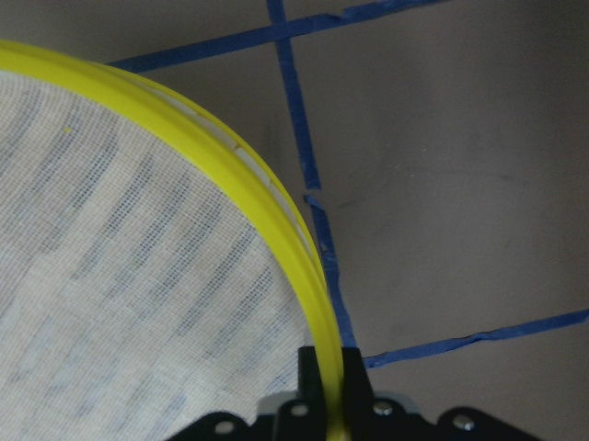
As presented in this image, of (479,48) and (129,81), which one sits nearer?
(129,81)

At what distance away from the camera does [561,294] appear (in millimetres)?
309

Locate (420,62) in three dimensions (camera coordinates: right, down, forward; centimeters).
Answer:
(8.0, -10.3, 27.8)

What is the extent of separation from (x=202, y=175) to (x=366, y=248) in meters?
0.180

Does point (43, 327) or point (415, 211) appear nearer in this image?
point (43, 327)

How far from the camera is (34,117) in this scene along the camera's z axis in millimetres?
139

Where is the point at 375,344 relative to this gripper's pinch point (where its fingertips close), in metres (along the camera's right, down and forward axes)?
(0.046, 0.034, 0.154)

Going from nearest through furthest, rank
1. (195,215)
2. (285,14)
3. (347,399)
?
1. (347,399)
2. (195,215)
3. (285,14)

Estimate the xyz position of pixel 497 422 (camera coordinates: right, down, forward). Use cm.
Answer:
(5.0, 5.0, 10.5)

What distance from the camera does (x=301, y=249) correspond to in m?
0.111

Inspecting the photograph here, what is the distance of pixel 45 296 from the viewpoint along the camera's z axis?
16.3 centimetres

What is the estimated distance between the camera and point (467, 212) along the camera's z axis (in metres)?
0.297

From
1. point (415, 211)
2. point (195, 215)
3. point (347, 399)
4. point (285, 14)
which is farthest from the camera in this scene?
point (415, 211)

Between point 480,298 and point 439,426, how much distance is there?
22.2cm

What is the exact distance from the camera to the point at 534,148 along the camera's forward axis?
28.9 centimetres

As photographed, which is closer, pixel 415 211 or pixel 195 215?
pixel 195 215

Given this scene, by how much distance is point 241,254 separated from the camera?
5.95 inches

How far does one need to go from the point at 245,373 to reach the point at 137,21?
229mm

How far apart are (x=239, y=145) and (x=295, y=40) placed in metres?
0.185

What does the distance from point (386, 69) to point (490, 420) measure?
0.227m

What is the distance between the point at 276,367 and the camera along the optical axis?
15.6 centimetres

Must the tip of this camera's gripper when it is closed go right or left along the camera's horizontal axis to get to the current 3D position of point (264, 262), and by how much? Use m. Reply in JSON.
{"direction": "left", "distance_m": 0.023}

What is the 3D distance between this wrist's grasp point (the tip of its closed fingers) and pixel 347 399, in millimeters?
37

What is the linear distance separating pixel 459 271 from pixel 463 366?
0.074 m

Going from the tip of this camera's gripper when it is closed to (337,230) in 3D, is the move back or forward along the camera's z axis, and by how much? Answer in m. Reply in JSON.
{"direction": "forward", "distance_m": 0.137}

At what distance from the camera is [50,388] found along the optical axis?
0.172m

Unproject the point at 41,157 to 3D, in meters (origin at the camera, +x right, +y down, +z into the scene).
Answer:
(-0.087, -0.022, 0.146)
